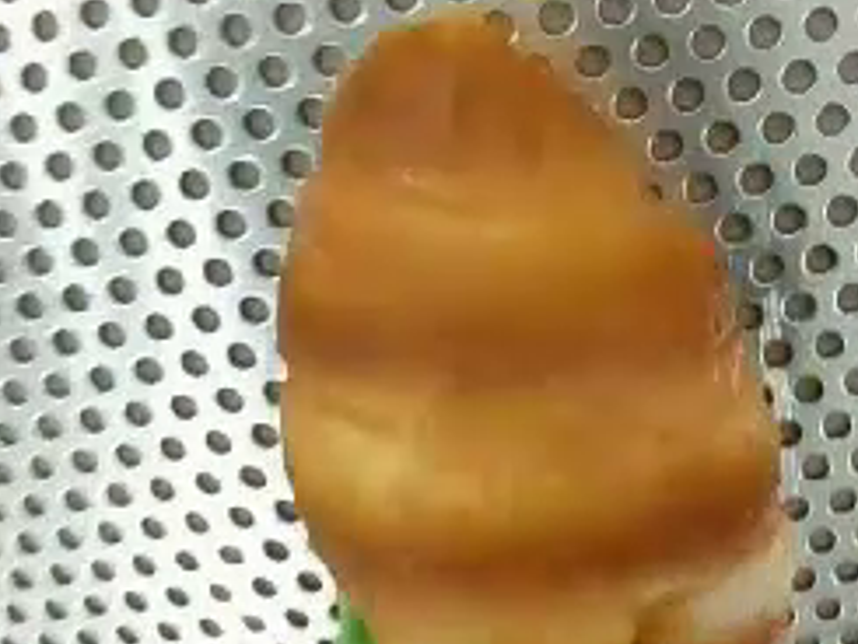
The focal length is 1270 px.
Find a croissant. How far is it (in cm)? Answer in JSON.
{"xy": [527, 421], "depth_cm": 11.6}
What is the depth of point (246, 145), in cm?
18.2
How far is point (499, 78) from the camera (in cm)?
12.2
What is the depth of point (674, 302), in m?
0.122
